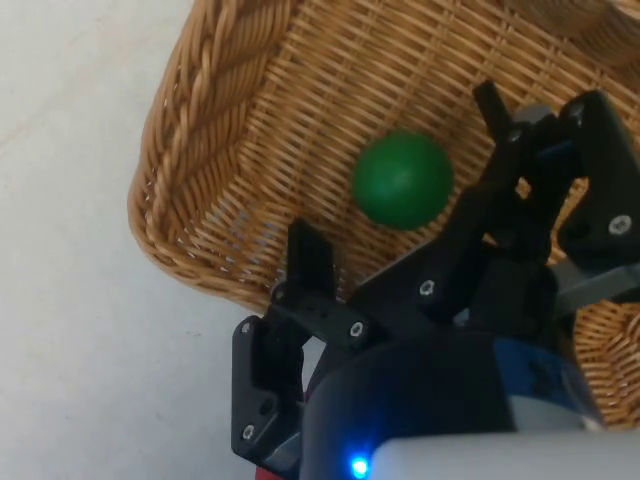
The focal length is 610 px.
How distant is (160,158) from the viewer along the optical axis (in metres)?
0.239

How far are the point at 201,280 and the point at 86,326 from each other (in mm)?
125

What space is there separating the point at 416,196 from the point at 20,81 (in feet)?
0.623

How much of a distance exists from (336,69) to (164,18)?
0.079 metres

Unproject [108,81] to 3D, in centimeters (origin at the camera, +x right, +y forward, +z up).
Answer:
(-9.9, 28.4, 7.9)

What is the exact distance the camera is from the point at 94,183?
31.0 cm

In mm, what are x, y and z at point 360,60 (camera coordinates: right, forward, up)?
(17, 268, 84)

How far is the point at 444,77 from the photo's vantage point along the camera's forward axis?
271 mm

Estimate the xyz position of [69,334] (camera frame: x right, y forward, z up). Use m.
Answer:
(-0.148, 0.360, -0.049)

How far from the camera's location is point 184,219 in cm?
26.8

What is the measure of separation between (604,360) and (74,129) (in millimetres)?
304

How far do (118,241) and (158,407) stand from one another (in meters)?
0.122

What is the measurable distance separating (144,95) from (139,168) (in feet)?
0.208

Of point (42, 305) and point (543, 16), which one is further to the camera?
point (42, 305)

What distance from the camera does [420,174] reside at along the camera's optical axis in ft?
0.820

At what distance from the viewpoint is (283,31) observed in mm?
259

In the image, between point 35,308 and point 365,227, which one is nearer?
point 365,227

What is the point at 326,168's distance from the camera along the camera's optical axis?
29.2 centimetres

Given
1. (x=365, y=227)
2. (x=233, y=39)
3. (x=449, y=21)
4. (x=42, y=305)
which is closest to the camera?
(x=233, y=39)

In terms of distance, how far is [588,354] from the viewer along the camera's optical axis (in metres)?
0.343

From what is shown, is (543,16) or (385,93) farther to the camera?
(385,93)

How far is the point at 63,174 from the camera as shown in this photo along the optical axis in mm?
308

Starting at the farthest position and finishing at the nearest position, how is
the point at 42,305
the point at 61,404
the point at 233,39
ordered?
1. the point at 61,404
2. the point at 42,305
3. the point at 233,39
